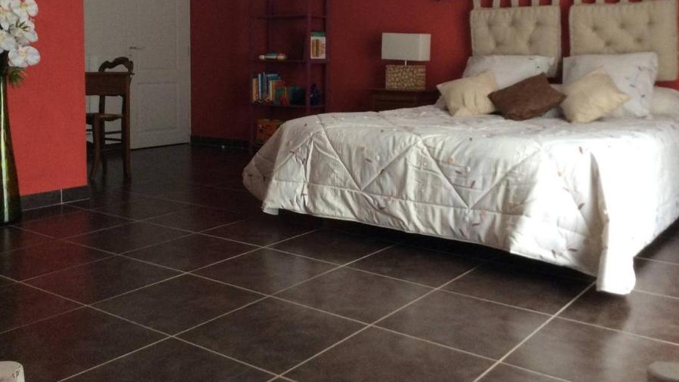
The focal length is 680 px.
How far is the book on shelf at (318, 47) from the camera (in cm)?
659.0
